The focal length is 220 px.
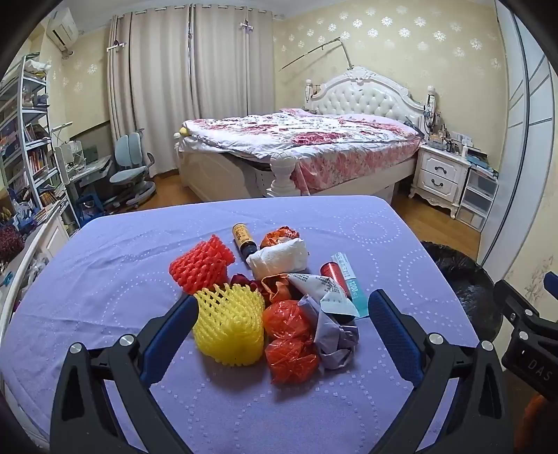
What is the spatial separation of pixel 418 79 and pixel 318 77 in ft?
4.918

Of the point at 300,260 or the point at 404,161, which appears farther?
the point at 404,161

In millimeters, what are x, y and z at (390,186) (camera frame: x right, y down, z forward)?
(898, -393, 1553)

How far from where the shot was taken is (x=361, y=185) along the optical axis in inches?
47.49

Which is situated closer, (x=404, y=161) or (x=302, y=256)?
(x=302, y=256)

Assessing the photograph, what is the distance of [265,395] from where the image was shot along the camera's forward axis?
142 mm

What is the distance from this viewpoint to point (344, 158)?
3.235ft

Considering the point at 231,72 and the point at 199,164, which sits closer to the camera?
the point at 199,164

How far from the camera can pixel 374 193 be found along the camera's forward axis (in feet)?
4.615

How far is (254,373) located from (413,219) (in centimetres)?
179.2

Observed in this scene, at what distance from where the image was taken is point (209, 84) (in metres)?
2.298

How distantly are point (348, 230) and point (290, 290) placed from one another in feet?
0.547

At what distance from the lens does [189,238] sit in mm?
334

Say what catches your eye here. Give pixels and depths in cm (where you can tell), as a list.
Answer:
- red can [331, 272]
- crumpled grey paper [334, 335]: 15.5 cm
- yellow foam net [228, 323]
- teal tube [352, 283]: 23.1 cm
- brown bottle [242, 239]: 29.1 cm
- table [104, 279]: 24.8 cm

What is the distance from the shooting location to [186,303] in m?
0.097

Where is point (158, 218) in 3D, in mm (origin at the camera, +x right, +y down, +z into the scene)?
(-255, -34, 398)

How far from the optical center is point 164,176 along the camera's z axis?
8.559ft

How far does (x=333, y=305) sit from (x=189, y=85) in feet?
10.206
